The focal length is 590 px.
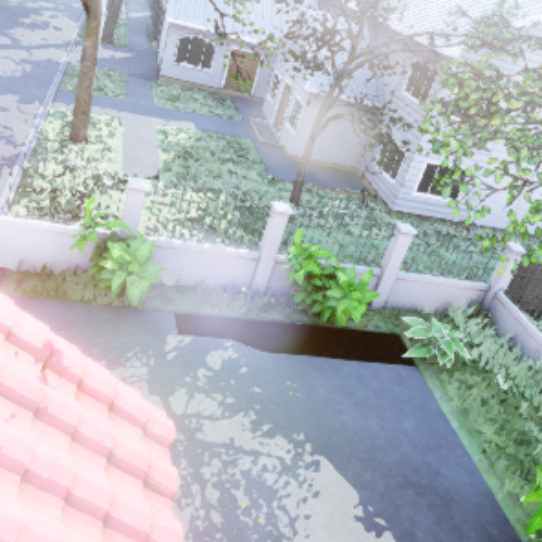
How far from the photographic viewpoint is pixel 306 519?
32.1 feet

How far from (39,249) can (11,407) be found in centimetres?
909

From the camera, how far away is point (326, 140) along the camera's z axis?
76.3ft

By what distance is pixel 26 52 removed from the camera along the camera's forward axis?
27.1m

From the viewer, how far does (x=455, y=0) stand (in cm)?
2163

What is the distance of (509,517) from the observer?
11137mm

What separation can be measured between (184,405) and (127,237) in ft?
12.3

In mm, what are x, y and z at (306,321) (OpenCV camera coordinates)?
(854, 1125, 14374)

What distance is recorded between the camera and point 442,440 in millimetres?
12261

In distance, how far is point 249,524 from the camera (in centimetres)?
943

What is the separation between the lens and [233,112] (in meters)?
27.1

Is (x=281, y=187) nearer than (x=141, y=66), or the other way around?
(x=281, y=187)

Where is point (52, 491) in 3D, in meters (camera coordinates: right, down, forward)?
(-1.51, 1.49, 4.26)

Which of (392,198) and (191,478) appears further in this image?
(392,198)

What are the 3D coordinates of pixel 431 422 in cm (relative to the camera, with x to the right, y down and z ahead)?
(332, 304, 1264)

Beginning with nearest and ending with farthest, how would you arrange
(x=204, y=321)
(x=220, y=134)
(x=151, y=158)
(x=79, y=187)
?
1. (x=204, y=321)
2. (x=79, y=187)
3. (x=151, y=158)
4. (x=220, y=134)

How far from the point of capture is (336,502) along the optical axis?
1023 centimetres

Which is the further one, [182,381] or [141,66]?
[141,66]

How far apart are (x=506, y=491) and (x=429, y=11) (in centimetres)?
1710

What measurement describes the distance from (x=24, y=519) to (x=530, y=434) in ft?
38.7

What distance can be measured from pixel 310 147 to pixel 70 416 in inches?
586

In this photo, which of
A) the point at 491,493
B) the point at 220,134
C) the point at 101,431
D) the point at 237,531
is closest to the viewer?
the point at 101,431

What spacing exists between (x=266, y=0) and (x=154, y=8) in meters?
15.5
